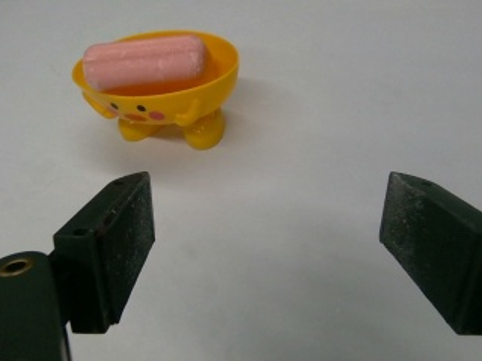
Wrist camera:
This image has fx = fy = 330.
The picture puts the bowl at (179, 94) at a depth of 19.2 centimeters.
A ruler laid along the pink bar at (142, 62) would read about 7.5 centimeters.
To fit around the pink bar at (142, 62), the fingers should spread 2.7 centimeters.
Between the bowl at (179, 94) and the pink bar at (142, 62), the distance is 3.0 centimeters.
